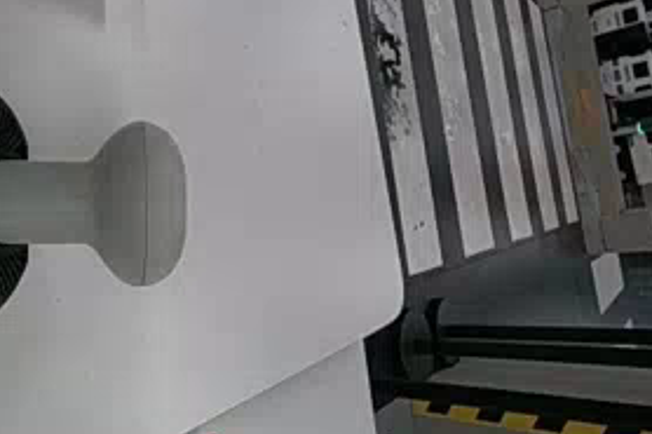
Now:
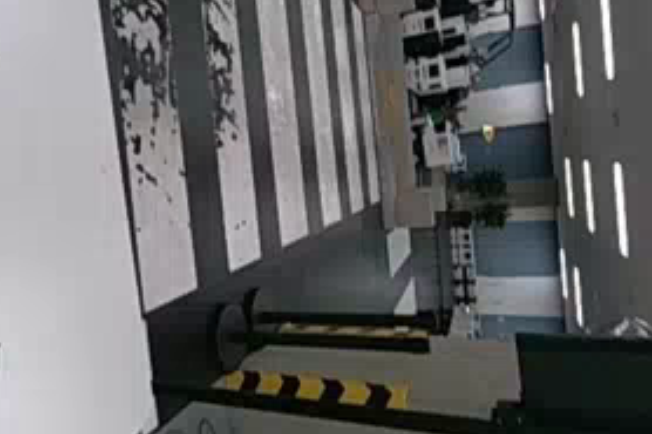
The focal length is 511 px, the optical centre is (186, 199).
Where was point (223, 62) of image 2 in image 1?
[391, 54]
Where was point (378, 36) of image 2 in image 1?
[563, 34]
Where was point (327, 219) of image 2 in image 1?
[515, 234]
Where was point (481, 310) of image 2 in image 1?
out of view
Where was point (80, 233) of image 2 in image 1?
[330, 80]
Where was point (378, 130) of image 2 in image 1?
[570, 139]
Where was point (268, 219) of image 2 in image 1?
[449, 227]
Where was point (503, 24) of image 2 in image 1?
out of view
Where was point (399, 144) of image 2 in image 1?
[599, 157]
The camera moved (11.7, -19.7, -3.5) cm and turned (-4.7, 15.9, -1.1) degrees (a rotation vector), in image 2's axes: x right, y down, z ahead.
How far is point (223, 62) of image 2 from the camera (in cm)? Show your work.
In image 1: (391, 54)
Lens distortion: small
With the camera's turn undone = (391, 54) rotated by (4.7, -15.9, 1.1) degrees = (245, 22)
Disparity in y = 22 - 62 = -40 px
Pixels from centre = 22 - 199 = -177 px
Depth = (focal length * move down - pixels from centre * move ahead) / disparity = (511 * (-19.7) - (-177) * (-3.5)) / (-40) = (-10066.7 - 619.5) / (-40) = -10686.2 / (-40) = 267.2 cm
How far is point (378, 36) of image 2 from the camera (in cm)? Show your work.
In image 1: (563, 34)
Lens distortion: small
With the camera's turn undone = (563, 34) rotated by (4.7, -15.9, 1.1) degrees = (387, 19)
Disparity in y = 19 - 36 = -17 px
Pixels from centre = 19 - 199 = -180 px
Depth = (focal length * move down - pixels from centre * move ahead) / disparity = (511 * (-19.7) - (-180) * (-3.5)) / (-17) = (-10066.7 - 630) / (-17) = -10696.7 / (-17) = 629.2 cm
